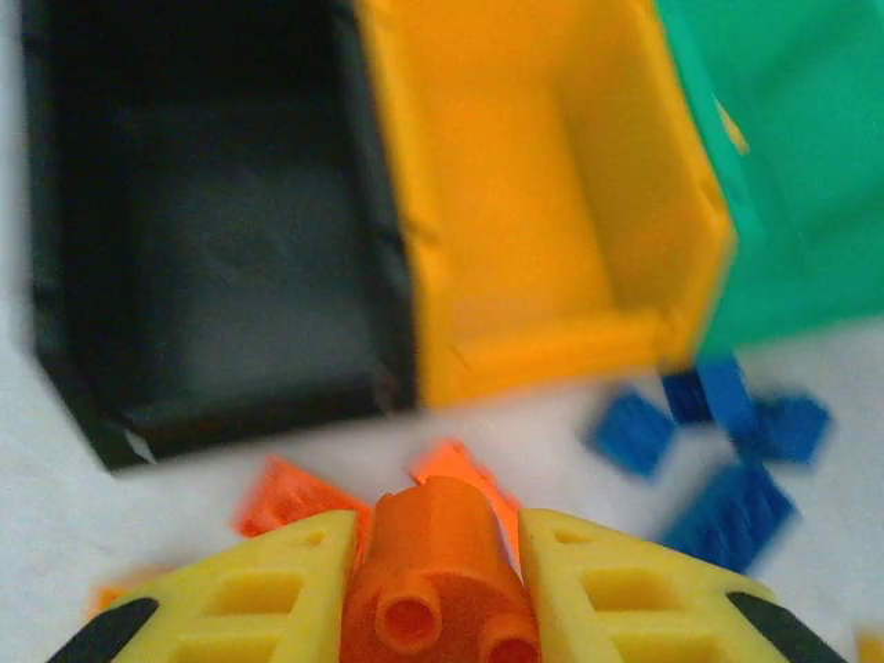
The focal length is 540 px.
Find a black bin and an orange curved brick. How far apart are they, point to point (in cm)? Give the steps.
Black bin: at (223, 289), depth ≈ 24.7 cm
Orange curved brick: at (437, 594), depth ≈ 7.0 cm
Offset across the image ≈ 11.1 cm
Depth offset = 24.7 - 7.0 = 17.7 cm
Distance = sqrt(offset across the image^2 + depth offset^2) = sqrt(11.1^2 + 17.7^2) = 20.9 cm
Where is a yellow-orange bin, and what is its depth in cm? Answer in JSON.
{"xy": [567, 221], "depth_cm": 27.9}
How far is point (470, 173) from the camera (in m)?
0.277
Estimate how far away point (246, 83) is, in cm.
25.5
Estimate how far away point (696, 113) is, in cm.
21.3
